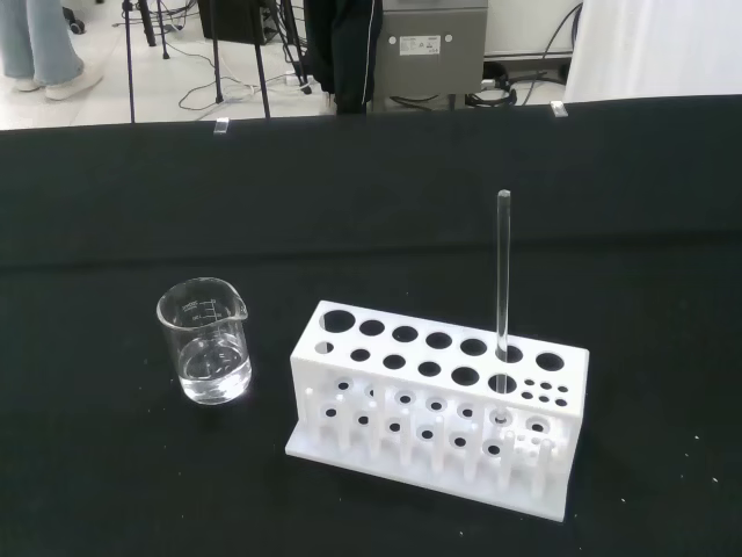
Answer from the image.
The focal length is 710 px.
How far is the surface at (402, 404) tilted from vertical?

3 deg

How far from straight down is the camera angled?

50 deg

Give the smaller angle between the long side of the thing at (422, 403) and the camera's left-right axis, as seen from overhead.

17 deg

